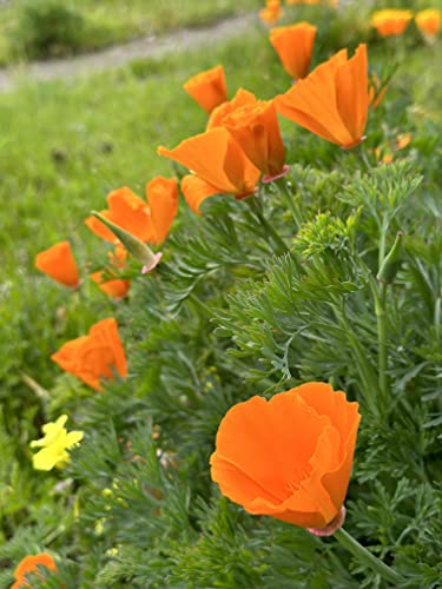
What gripper opening do I need for the flower stem near [268, 226]?
Answer:
I'd put it at 0.3 centimetres.
Is the orange poppy flower near [289, 454]'s width under 8 centimetres?
Answer:
Yes.
Find the true width of the orange petal near [269, 444].
Answer:
Approximately 4.2 centimetres.
distance the orange poppy flower near [289, 454] and the green stem near [381, 336]
Answer:
Looks like 8.4 centimetres.
Measure the pointed flower bud cap near [132, 244] to the flower stem near [268, 226], straight line.
Answer:
About 6.2 centimetres apart.
Quick one: the orange poppy flower near [289, 454] or the pointed flower bud cap near [132, 244], which is farther out from the camera?
Answer:
I'd go with the pointed flower bud cap.
Please report the distance between the lens and the flower stem near [268, 226].
Answer:
Maybe 50.4 centimetres.
